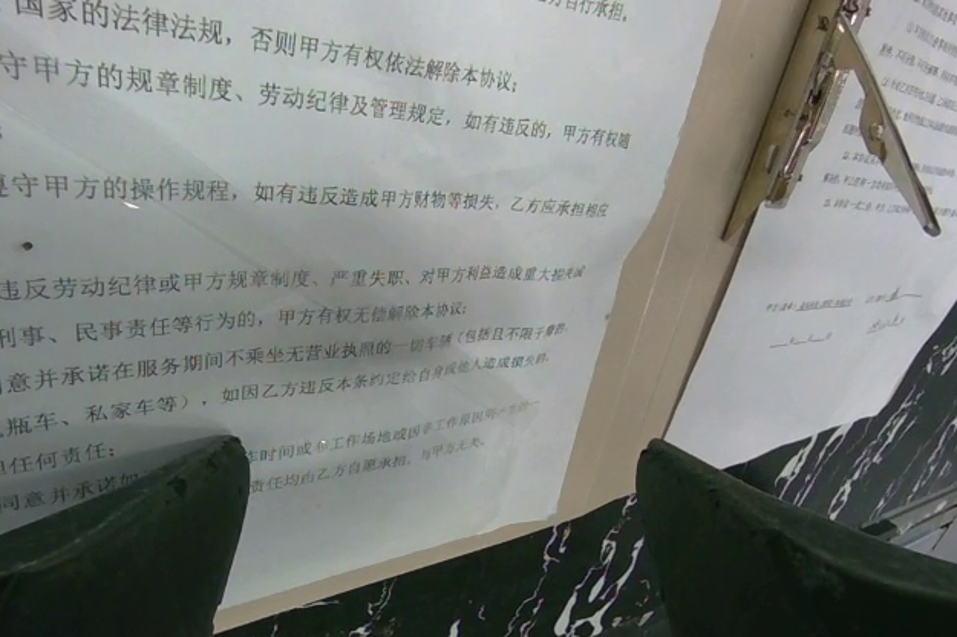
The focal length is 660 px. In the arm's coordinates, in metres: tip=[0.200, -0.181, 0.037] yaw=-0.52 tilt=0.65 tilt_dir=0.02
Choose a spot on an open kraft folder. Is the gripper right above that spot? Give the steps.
Open kraft folder: at (677, 307)
Where the gripper would land: (388, 402)
Offset right in the image ≈ 0.107 m
Offset up in the image ≈ -0.001 m
Image right, in the arm's axes = (cos(yaw), sin(yaw)) = (cos(-0.52), sin(-0.52)) = (0.868, -0.497)
Image up, in the arm's axes = (-sin(yaw), cos(yaw)) = (0.497, 0.868)
Move = offset right × image right + offset up × image up = 0.107 × (0.868, -0.497) + (-0.001) × (0.497, 0.868) = (0.092, -0.054) m
New position = tip + move = (0.200, -0.181) + (0.092, -0.054) = (0.292, -0.235) m
Length of the move = √(0.092² + (-0.054)²) = 0.107 m
Lined up (within 0.02 m)? 0.107 ≥ 0.02, so no
